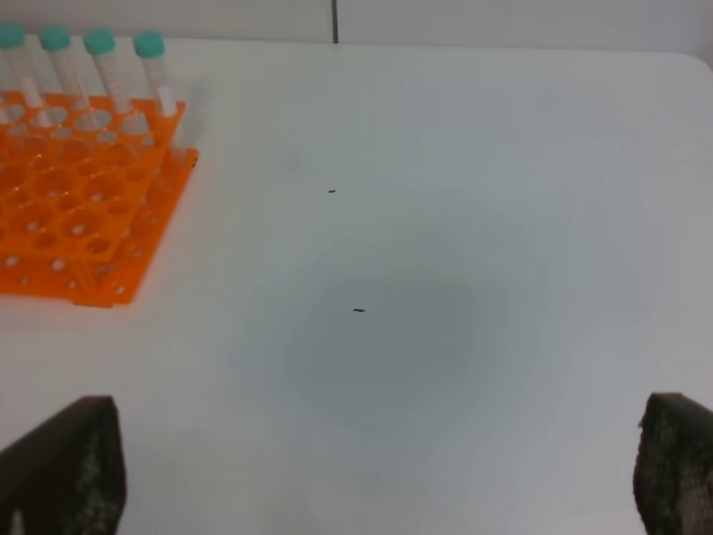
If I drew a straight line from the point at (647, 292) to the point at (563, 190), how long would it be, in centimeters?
approx 11.2 centimeters
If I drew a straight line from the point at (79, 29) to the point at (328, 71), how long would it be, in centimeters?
approx 27.4 centimeters
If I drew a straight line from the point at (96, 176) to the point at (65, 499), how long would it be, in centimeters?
approx 42.7 centimeters
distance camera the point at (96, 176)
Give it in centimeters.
It's roughly 48.6 centimeters from the lens.
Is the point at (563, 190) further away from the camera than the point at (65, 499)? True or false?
True
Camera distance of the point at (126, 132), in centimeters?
Roughly 51.9 centimeters from the viewpoint.
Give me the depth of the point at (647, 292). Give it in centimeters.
Estimated at 48.5 centimeters.
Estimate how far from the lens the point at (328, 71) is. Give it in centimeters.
Looks like 65.9 centimeters.
